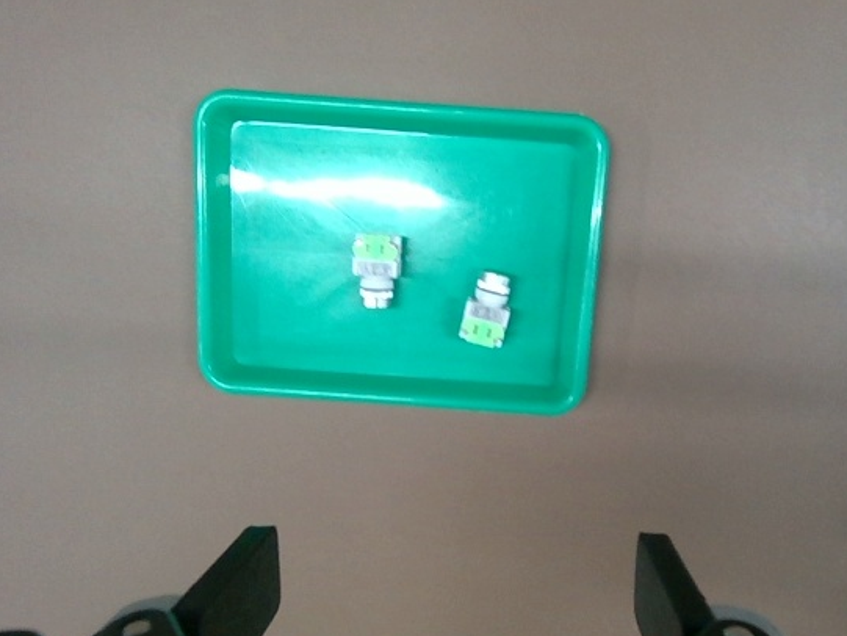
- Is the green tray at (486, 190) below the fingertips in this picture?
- no
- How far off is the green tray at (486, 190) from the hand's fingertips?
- 0.402m
